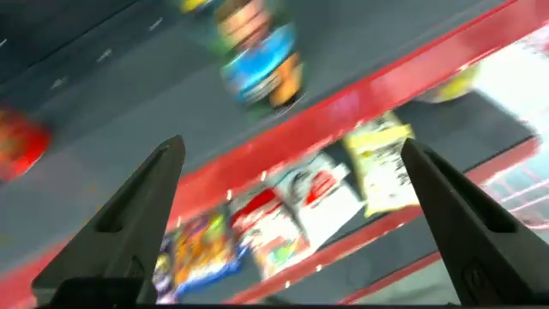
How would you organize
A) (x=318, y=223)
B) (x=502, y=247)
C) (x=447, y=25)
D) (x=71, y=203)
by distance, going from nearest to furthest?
(x=502, y=247), (x=447, y=25), (x=71, y=203), (x=318, y=223)

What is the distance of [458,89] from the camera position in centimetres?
64.0

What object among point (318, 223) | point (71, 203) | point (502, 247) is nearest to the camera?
point (502, 247)

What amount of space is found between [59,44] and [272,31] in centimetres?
39.6

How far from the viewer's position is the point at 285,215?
0.608 m

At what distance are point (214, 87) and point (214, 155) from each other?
0.094 metres

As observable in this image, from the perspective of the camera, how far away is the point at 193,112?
11.99 inches

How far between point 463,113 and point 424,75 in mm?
485

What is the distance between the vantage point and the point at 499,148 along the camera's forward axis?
579mm

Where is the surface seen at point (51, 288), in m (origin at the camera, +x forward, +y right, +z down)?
(0.063, -0.050, 0.029)

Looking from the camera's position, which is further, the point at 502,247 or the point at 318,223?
the point at 318,223

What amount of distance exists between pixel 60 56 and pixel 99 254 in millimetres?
489

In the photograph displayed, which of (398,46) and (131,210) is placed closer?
(131,210)

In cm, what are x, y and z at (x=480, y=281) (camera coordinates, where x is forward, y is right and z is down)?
(8.1, 5.9, 3.4)

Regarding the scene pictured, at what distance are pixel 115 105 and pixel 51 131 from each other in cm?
11.2

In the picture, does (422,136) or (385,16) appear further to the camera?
(422,136)

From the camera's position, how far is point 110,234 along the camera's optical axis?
0.076 metres

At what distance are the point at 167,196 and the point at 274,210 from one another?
52.0 centimetres

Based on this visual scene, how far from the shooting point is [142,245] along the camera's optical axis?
0.279 feet

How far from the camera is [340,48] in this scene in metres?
0.271

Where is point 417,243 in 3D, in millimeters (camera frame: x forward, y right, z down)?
(894, 452, 262)

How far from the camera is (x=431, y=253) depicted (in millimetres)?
877

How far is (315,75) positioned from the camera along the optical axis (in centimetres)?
26.2
